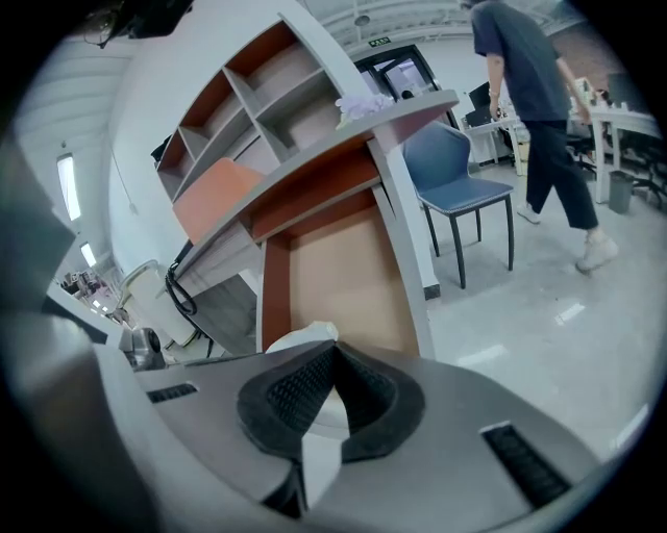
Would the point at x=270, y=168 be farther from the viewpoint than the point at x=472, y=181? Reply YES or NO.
NO.
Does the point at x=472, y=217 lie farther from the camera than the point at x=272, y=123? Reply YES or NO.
YES.
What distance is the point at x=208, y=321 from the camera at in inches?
Approximately 24 inches.
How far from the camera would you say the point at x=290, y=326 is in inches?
The camera is 9 inches from the point at x=290, y=326.
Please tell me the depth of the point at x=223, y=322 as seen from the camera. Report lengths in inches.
About 26 inches from the camera.
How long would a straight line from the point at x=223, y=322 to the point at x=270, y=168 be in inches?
roughly 30 inches
